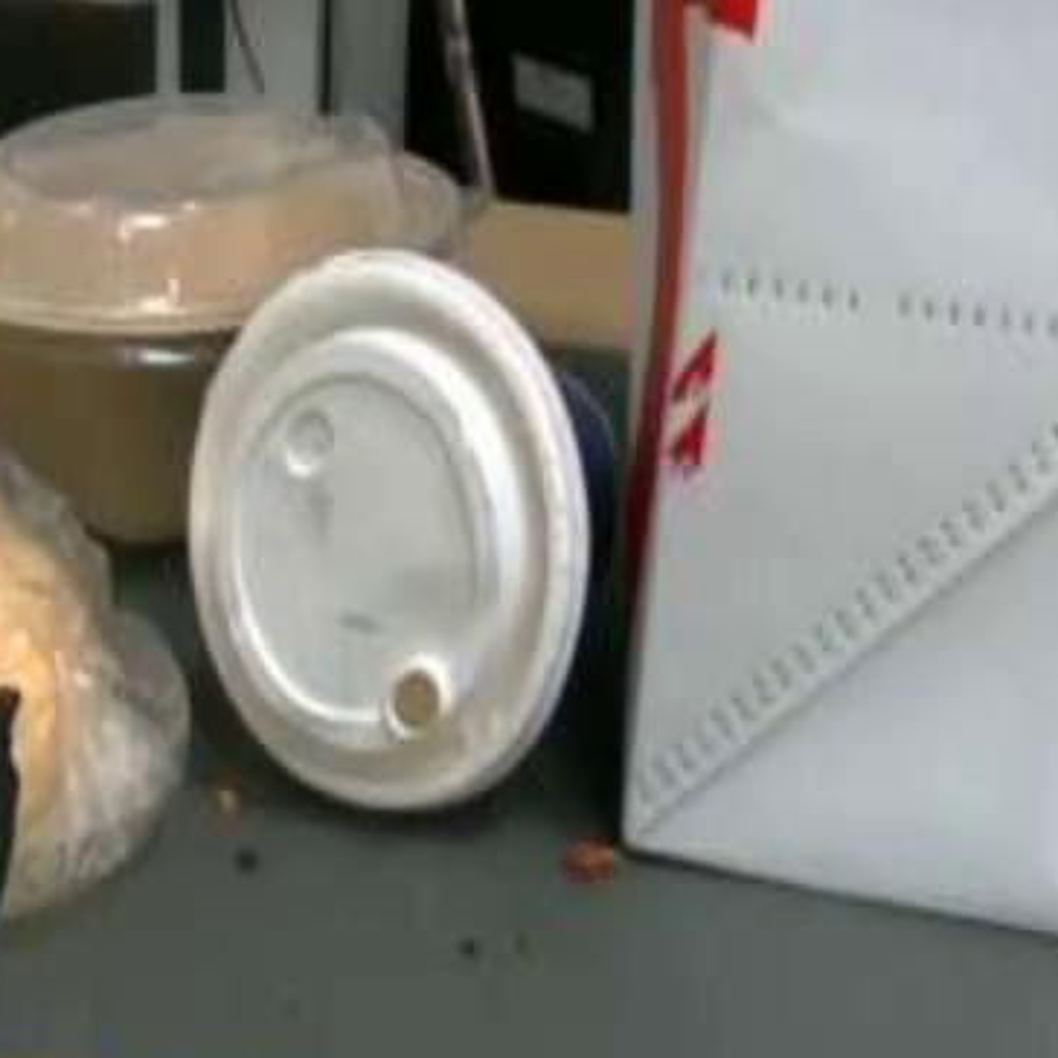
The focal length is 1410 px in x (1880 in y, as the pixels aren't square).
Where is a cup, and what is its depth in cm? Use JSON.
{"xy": [396, 530], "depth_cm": 29.7}
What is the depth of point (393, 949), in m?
0.287
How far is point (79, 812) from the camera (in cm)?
28.3
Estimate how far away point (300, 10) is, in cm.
175.9
